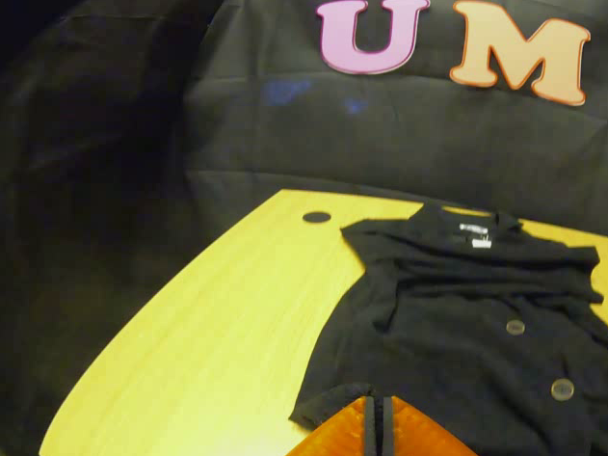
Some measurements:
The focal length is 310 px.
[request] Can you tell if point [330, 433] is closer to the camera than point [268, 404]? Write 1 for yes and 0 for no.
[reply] 1
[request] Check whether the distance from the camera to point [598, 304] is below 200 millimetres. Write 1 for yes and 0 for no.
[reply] 0
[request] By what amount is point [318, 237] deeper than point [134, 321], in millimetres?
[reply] 168
